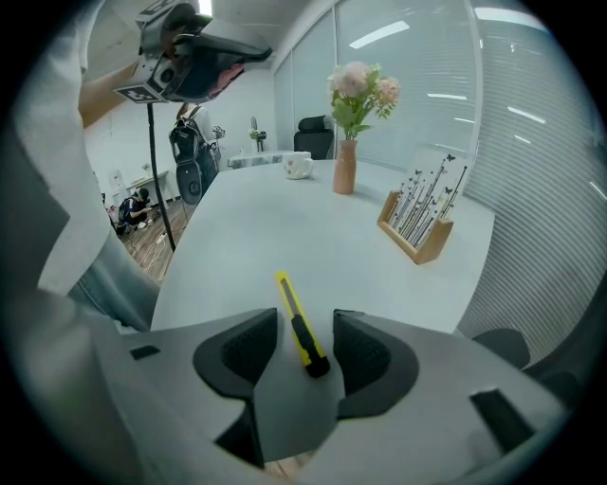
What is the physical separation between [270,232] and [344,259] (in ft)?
0.388

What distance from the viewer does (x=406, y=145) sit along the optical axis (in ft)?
2.092

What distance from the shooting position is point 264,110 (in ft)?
7.754

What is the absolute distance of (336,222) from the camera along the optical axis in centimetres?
24.1

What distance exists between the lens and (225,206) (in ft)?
1.017

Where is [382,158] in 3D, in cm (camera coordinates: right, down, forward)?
(54.7, -55.3, 82.5)

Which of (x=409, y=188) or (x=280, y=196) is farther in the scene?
(x=280, y=196)

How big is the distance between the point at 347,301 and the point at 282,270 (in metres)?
0.078

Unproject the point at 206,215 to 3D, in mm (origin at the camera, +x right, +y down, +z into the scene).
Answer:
(-214, -53, 279)

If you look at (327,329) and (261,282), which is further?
(261,282)

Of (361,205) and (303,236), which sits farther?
(361,205)

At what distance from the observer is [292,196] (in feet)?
1.126

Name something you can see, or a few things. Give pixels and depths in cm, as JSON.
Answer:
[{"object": "yellow utility knife", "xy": [299, 327], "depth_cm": 10.0}]

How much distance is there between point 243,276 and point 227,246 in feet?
0.219

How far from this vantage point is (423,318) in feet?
0.332

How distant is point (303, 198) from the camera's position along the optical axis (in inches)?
13.10

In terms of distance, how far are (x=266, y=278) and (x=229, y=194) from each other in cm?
33.6

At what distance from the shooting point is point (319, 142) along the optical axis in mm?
1262
